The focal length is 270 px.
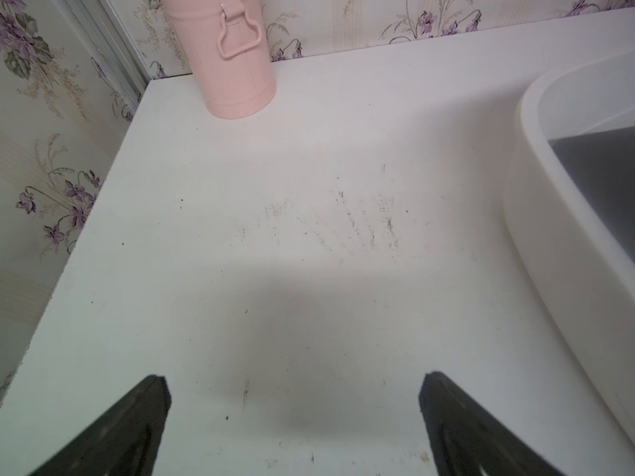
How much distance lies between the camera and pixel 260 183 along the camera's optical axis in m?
0.259

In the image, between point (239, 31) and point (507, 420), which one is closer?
point (507, 420)

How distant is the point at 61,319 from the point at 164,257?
95 mm

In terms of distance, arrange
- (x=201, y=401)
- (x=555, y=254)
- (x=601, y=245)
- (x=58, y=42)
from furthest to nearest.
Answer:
(x=58, y=42) → (x=201, y=401) → (x=555, y=254) → (x=601, y=245)

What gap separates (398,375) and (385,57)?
337mm

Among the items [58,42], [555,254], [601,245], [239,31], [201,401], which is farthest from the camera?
[58,42]

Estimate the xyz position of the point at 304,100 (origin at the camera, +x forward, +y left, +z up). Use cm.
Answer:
(31.5, 1.6, 15.4)

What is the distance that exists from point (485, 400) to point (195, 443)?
17.6cm

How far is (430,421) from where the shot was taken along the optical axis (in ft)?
0.308

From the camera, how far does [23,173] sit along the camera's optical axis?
0.837ft

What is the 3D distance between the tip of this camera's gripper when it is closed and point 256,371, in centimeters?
9.7

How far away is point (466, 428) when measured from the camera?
75 millimetres

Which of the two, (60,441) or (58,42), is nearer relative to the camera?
(60,441)

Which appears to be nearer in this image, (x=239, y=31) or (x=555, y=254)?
(x=555, y=254)

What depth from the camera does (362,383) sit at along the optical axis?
171 mm

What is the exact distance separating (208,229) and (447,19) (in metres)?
0.392

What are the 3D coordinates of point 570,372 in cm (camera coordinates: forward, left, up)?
(16.7, -14.4, -7.3)

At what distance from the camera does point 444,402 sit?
0.085 metres

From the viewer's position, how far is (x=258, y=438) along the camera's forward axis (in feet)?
0.529

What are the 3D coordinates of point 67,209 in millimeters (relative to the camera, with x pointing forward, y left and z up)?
(298, 303, 33)

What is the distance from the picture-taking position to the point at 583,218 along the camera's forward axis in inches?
4.91

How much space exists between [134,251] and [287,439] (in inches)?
7.76

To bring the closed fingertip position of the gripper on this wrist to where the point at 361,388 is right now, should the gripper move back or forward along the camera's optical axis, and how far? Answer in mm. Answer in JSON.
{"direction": "forward", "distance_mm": 74}

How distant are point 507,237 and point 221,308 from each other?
22.0 cm

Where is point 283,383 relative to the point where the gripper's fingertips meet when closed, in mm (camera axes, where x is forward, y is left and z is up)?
(79, 15, -40)

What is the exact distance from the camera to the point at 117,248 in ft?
0.779

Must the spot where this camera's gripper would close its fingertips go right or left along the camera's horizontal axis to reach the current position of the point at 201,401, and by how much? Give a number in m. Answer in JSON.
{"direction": "left", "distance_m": 0.070}
